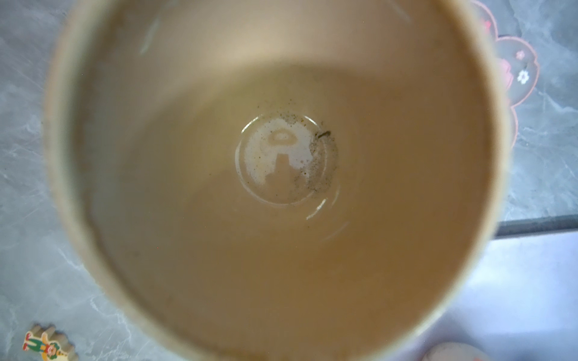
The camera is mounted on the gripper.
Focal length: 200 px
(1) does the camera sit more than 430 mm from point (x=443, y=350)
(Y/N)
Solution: N
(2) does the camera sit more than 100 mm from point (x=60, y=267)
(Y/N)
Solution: Y
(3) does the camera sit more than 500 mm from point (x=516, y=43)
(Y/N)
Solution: N
